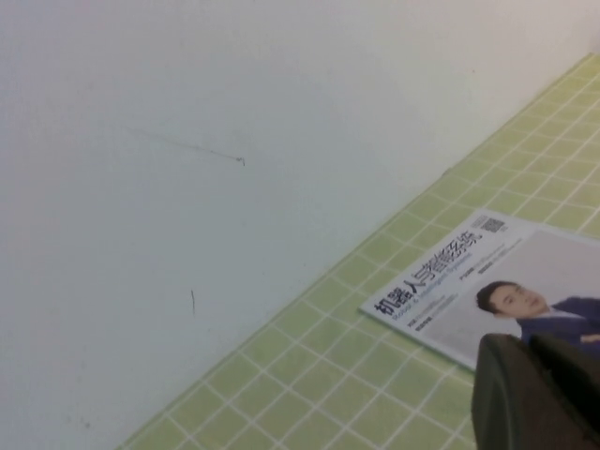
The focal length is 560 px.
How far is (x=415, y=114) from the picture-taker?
0.732 metres

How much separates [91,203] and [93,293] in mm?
83

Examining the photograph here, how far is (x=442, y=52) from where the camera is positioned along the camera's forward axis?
28.80 inches

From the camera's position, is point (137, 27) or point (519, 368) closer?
point (519, 368)

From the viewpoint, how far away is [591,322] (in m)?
0.520

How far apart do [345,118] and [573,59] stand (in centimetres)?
52.7

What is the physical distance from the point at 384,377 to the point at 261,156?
9.99 inches

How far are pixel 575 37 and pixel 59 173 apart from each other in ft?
2.790

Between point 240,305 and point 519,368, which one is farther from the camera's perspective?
point 240,305

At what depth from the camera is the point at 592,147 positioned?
75.6cm

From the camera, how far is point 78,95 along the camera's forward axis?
1.475 ft

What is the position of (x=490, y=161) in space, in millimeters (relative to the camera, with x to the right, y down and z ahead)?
(275, -100, 805)

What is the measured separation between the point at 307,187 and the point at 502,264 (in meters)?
0.231

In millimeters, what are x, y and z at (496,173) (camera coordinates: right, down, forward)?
(272, -80, 776)

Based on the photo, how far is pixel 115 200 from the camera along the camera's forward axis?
0.494 meters

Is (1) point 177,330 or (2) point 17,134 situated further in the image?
(1) point 177,330

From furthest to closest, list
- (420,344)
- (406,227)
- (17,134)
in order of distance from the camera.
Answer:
1. (406,227)
2. (420,344)
3. (17,134)

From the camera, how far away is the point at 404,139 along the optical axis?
0.732m

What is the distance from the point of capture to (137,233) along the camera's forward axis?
0.517 m

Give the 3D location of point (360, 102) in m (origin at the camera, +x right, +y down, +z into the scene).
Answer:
(0.074, -0.151, 0.660)

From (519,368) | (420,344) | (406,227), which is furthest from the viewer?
(406,227)

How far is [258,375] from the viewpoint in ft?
1.974

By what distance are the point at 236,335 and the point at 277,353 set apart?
5.2cm
